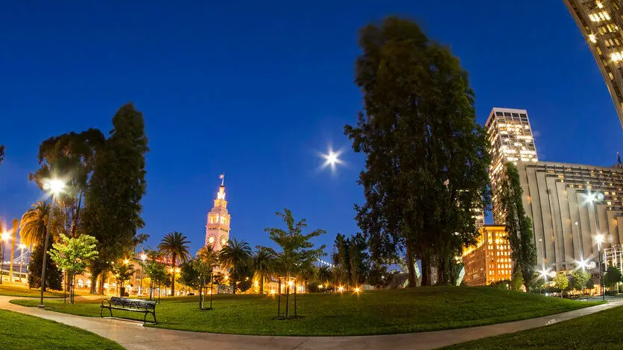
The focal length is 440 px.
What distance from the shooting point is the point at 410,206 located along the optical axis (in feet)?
104

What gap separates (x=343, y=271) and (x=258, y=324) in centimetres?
5962

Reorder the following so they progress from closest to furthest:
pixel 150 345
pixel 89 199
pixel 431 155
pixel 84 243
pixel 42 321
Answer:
pixel 150 345, pixel 42 321, pixel 84 243, pixel 431 155, pixel 89 199

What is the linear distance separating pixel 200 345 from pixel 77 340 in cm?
334

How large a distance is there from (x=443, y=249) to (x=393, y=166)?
755cm

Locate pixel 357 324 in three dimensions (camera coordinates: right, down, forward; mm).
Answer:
(1982, 6446, 19261)

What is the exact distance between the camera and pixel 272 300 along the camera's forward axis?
110 feet

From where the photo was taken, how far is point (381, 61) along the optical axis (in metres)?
37.5

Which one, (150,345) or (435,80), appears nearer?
(150,345)

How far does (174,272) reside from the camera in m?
58.2

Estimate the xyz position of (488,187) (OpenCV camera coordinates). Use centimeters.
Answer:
(1472, 101, 3704)

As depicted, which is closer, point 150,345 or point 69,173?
point 150,345

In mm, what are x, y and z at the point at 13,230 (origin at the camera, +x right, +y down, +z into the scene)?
(-45411, 8453, 67234)

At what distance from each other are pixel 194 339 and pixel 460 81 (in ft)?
94.6

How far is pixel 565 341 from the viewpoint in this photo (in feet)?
35.5

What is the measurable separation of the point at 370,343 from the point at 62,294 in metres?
44.3

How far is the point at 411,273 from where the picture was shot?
38575 mm

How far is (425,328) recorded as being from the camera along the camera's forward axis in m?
17.9

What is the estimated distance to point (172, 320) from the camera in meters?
21.6

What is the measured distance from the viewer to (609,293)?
71.9m

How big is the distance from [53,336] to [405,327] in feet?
41.9

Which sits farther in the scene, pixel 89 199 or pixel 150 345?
pixel 89 199

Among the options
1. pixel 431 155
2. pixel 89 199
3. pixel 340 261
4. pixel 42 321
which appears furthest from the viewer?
pixel 340 261
